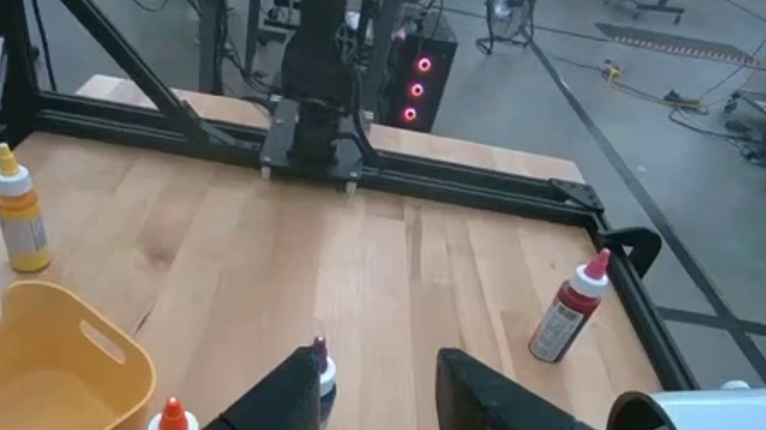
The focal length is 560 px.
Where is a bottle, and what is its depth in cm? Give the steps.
Pixel: (574, 302)
Edges: (538, 356), (608, 252)
Span in pixels = √((608 - 538)² + (356 - 252)²) = 125 px
Actual span ≈ 11.3 cm
Distance from the camera = focal length × actual span / span in pixels = 560 × 11.3 / 125 = 50.6 cm
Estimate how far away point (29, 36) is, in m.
0.640
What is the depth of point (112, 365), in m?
0.388
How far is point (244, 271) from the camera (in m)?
0.550
